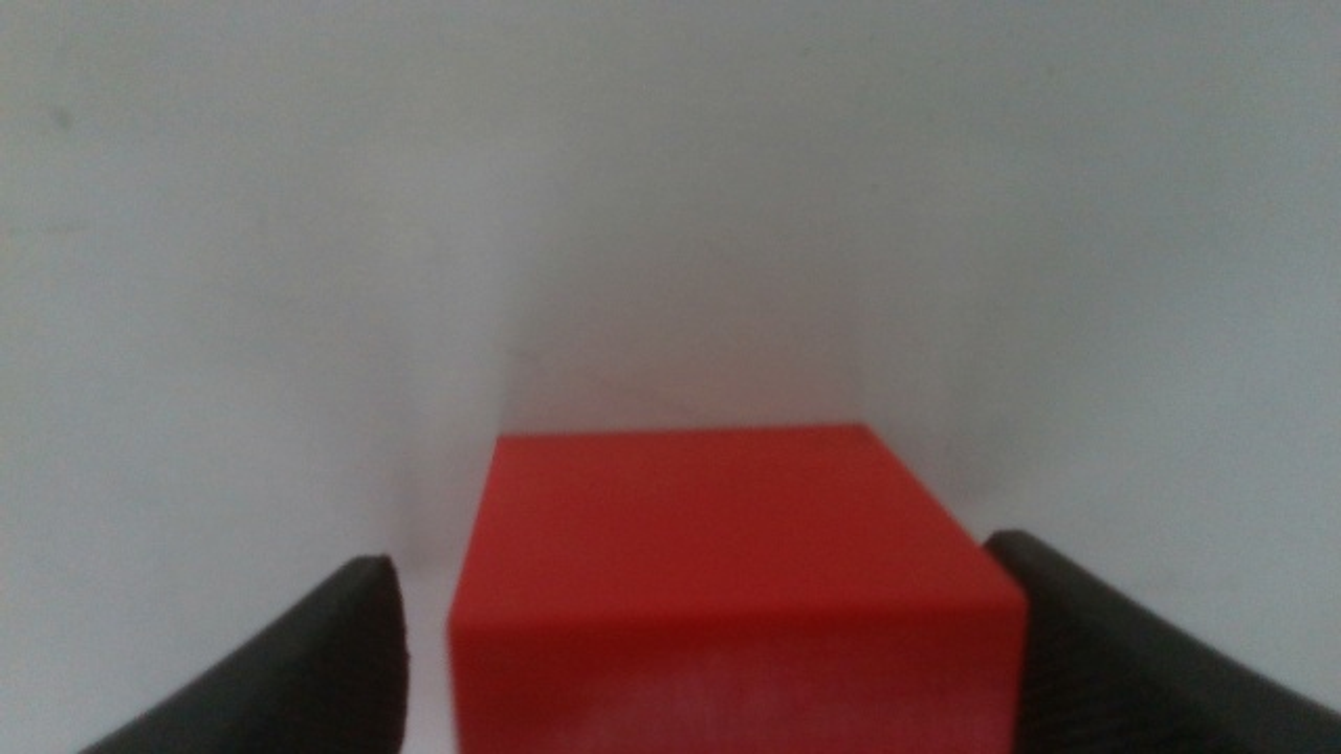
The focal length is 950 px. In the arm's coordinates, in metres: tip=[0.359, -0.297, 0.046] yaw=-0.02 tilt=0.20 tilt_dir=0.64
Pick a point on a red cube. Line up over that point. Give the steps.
Red cube: pixel (734, 597)
Where the gripper would land: (701, 624)
Error right in the image ≈ 0.001 m
Error up in the image ≈ 0.013 m
Image right, in the arm's axes = (cos(yaw), sin(yaw)) = (cos(-0.02), sin(-0.02)) = (1.000, -0.020)
Image up, in the arm's axes = (-sin(yaw), cos(yaw)) = (0.020, 1.000)
Move = error right × image right + error up × image up = 0.001 × (1.000, -0.020) + 0.013 × (0.020, 1.000) = (0.001, 0.013) m
Target = tip + move = (0.359, -0.297) + (0.001, 0.013) = (0.360, -0.284) m
Distance to move = √(0.001² + 0.013²) = 0.013 m
Lined up to begin with (within 0.02 m)? 0.013 < 0.02, so yes
